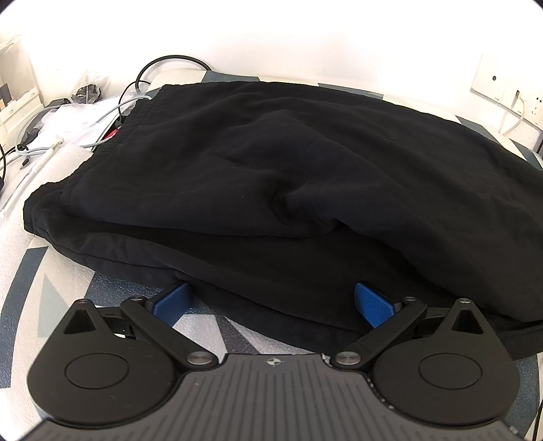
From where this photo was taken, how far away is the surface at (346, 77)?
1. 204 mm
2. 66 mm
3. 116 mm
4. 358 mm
4. 358 mm

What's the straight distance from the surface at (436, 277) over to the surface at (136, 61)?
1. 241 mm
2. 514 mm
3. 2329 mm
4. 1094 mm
2. 514 mm

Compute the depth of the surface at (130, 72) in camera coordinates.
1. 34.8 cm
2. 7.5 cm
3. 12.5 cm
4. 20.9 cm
1. 34.8 cm

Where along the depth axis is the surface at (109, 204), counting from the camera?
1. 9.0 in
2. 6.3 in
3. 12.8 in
2. 6.3 in

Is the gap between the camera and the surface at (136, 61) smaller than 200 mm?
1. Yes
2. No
2. No

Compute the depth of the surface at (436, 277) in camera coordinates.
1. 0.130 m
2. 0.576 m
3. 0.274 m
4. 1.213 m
1. 0.130 m

